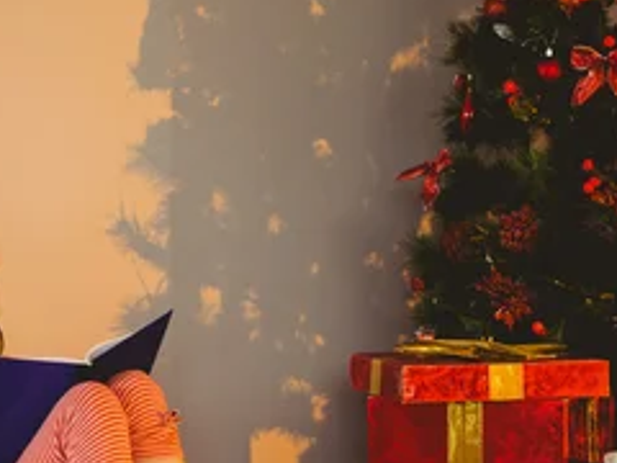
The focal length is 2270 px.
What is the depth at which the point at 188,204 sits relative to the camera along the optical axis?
13.7 ft

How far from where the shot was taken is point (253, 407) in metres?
4.26

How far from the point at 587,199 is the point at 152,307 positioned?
847 millimetres

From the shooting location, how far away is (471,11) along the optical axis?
4491 mm

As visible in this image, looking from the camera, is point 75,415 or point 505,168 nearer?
point 75,415

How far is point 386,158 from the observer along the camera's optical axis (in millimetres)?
4414

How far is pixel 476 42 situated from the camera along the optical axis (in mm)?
3906

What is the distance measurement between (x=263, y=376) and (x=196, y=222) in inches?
12.7

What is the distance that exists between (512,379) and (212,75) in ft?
3.07

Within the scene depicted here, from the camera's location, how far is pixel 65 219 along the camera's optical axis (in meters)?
4.03

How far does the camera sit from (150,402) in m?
3.14

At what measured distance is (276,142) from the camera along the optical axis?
4.28 meters

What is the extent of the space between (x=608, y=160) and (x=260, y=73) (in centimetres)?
77

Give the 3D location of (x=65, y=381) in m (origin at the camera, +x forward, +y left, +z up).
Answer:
(3.08, 0.33, -0.20)

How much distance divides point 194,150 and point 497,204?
2.00 ft

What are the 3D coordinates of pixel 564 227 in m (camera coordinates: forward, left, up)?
(3.81, -0.43, 0.01)

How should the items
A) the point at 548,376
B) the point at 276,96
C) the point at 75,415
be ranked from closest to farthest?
the point at 75,415 < the point at 548,376 < the point at 276,96

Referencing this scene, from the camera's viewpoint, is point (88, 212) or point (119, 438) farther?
point (88, 212)

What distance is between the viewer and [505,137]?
3.90m

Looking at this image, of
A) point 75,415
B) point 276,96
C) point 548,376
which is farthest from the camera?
point 276,96

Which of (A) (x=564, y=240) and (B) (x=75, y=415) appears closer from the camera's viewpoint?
(B) (x=75, y=415)

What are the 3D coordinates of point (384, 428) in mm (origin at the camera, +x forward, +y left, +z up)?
(3677, -123, -319)

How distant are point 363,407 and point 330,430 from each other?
0.31 feet
